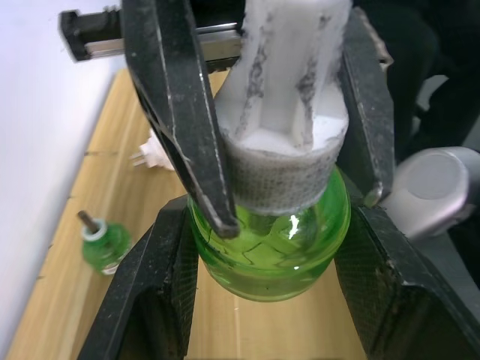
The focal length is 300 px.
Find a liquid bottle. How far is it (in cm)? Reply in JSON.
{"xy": [273, 244], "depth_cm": 6.7}
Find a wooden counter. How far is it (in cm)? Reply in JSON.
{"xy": [112, 180], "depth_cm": 36.3}
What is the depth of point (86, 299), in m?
0.272
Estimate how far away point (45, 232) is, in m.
0.333
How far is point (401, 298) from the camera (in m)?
0.057
